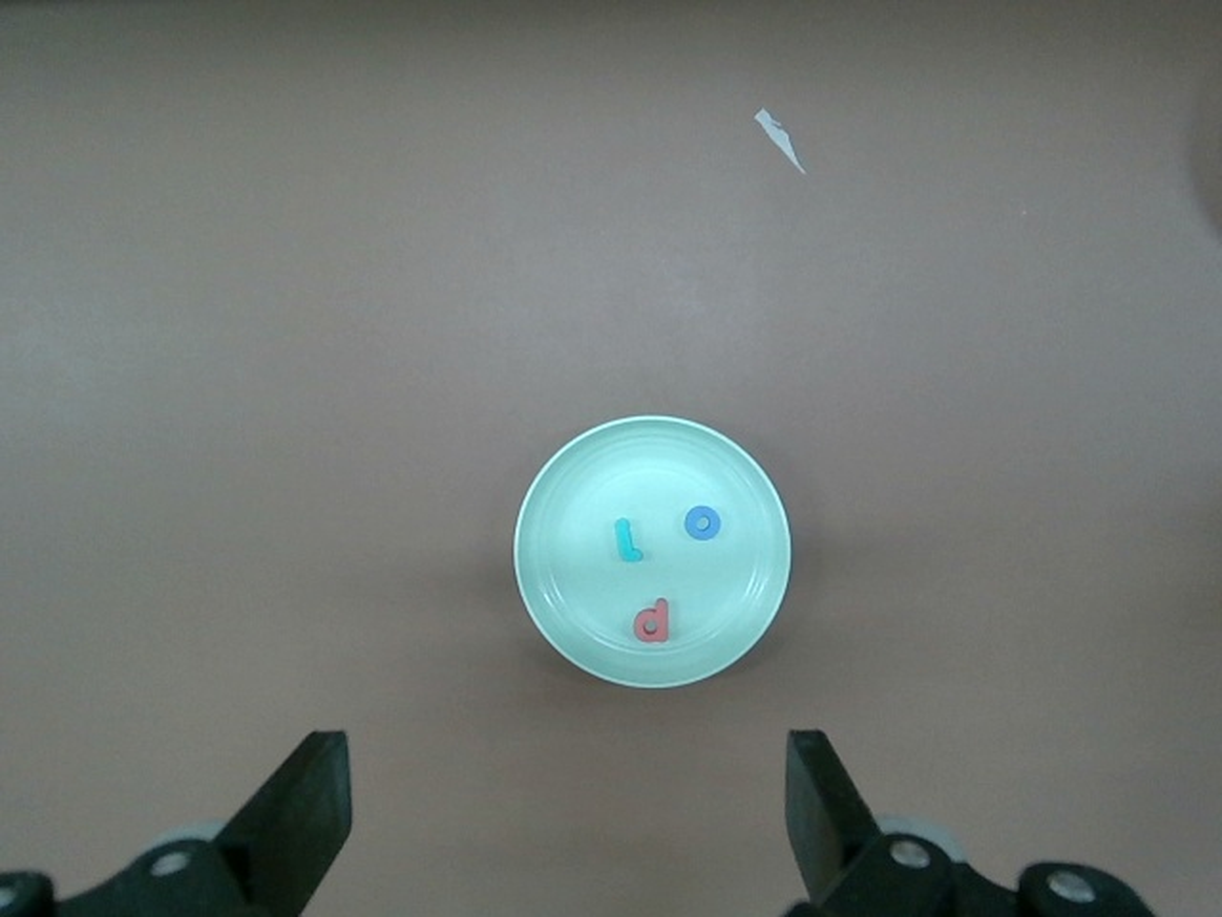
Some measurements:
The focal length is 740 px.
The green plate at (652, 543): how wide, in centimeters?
19.5

